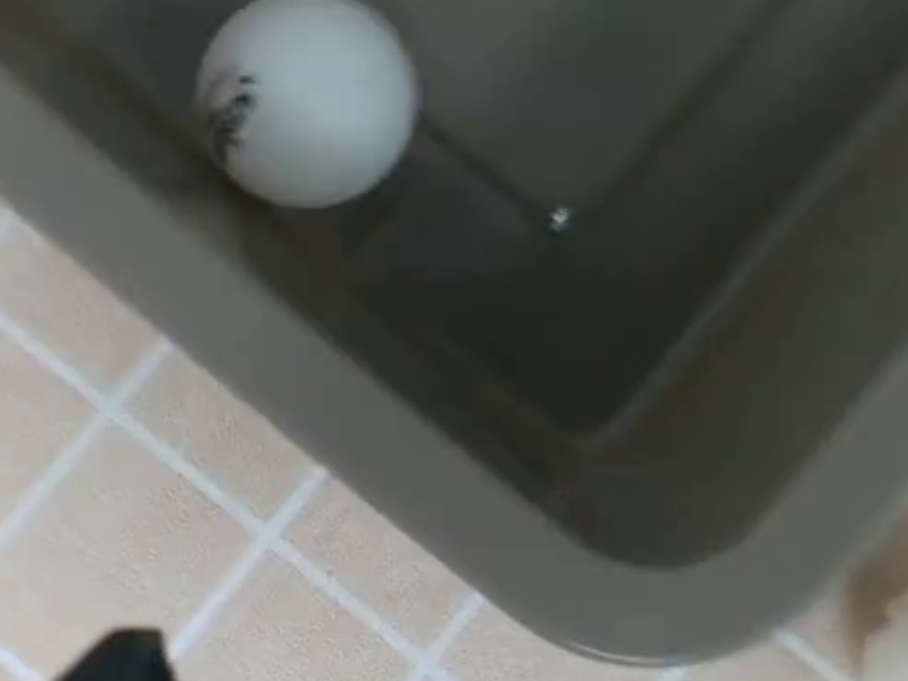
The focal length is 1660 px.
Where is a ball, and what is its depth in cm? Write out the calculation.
Location: (306, 78)
Endpoints: (196, 99), (417, 99)
Size in the image = 417 - 196 = 221 px
Actual size ~ 4.1 cm
Depth = focal length * actual size / size in the image = 1660 * 4.1 / 221 = 30.8 cm
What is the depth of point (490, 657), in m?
0.324
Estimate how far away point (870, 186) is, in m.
0.326
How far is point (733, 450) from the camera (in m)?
0.275
